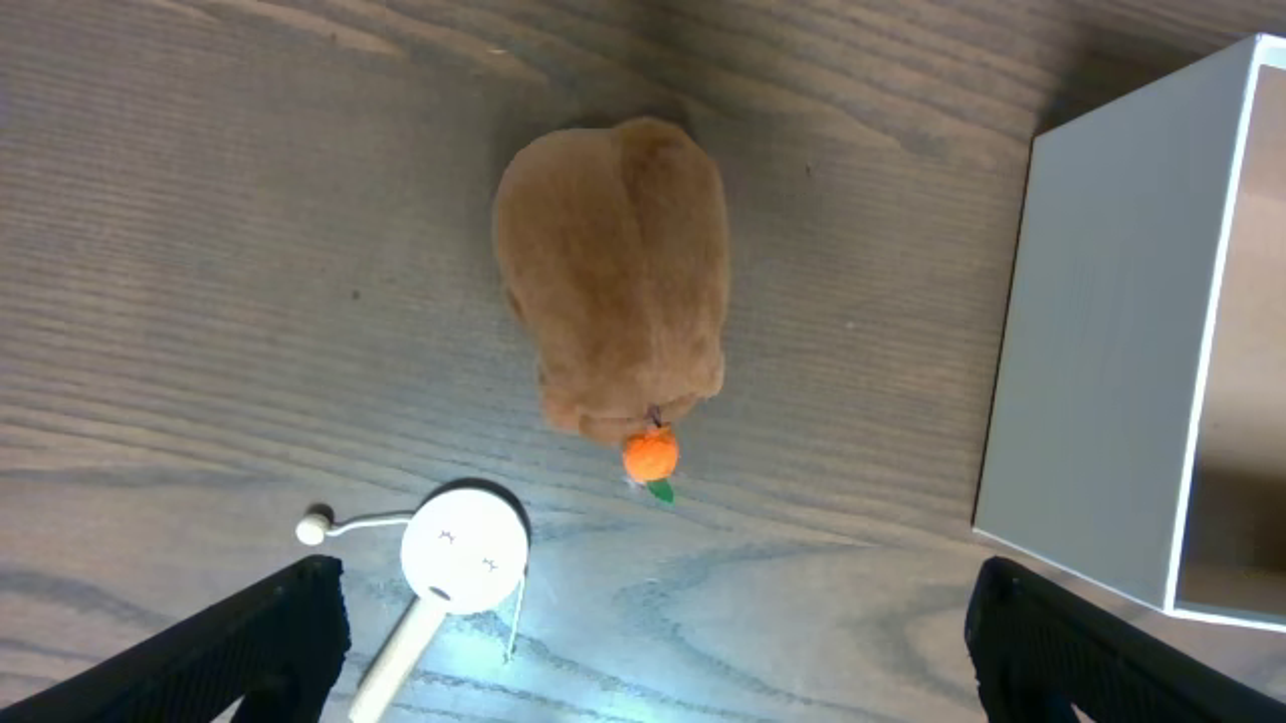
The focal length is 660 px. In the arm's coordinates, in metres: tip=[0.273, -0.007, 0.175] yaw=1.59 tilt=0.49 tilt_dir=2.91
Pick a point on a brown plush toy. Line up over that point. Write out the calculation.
Brown plush toy: at (609, 197)
Spot straight below the gripper: (587, 448)
Error right in the picture ≈ 0.003 m
Error up in the picture ≈ 0.086 m
Picture right, in the arm's axes = (cos(yaw), sin(yaw)) = (cos(1.59), sin(1.59)) = (-0.019, 1.000)
Picture up, in the arm's axes = (-sin(yaw), cos(yaw)) = (-1.000, -0.019)
Move = error right × picture right + error up × picture up = 0.003 × (-0.019, 1.000) + 0.086 × (-1.000, -0.019) = (-0.086, 0.001) m
New position = tip + move = (0.273, -0.007) + (-0.086, 0.001) = (0.187, -0.006) m
Distance to move = √((-0.086)² + 0.001²) = 0.086 m
Lined up already (within 0.02 m)? 0.086 ≥ 0.02, so no
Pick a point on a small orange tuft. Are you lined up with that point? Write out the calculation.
Small orange tuft: at (650, 450)
Spot straight below the gripper: (587, 448)
Error right in the picture ≈ 0.020 m
Error up in the picture ≈ 0.005 m
Picture right, in the arm's axes = (cos(yaw), sin(yaw)) = (cos(1.59), sin(1.59)) = (-0.019, 1.000)
Picture up, in the arm's axes = (-sin(yaw), cos(yaw)) = (-1.000, -0.019)
Move = error right × picture right + error up × picture up = 0.020 × (-0.019, 1.000) + 0.005 × (-1.000, -0.019) = (-0.005, 0.020) m
New position = tip + move = (0.273, -0.007) + (-0.005, 0.020) = (0.268, 0.013) m
Distance to move = √((-0.005)² + 0.020²) = 0.021 m
Lined up (within 0.02 m)? 0.021 ≥ 0.02, so no
